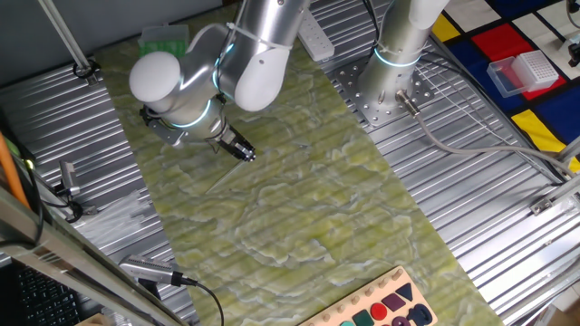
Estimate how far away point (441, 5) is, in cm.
92.4
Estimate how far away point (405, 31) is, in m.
0.975
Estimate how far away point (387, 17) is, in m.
1.001
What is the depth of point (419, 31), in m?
0.973
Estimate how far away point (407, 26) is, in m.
0.962
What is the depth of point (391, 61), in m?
1.069
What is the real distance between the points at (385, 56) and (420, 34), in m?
0.107
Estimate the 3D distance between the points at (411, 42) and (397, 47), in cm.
3.7
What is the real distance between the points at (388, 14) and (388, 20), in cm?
1.3
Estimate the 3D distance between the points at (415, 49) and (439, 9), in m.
0.117
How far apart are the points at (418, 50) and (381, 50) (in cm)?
8.9
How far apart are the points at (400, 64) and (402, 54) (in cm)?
3.7
